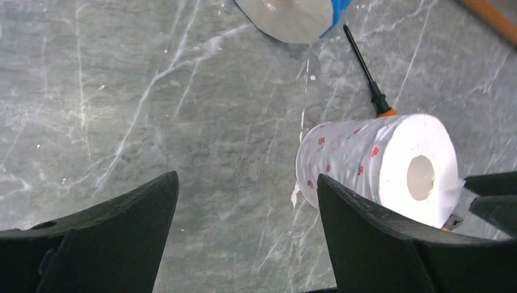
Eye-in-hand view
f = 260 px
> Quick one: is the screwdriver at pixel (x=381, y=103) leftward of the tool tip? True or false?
False
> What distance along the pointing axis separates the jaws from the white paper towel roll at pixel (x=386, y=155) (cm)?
4.3 centimeters
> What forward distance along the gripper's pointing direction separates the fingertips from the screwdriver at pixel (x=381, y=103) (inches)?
7.2 inches
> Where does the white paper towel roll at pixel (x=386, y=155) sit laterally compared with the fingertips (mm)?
Right: 105 millimeters
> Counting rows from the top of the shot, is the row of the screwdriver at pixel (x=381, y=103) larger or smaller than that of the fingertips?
Smaller
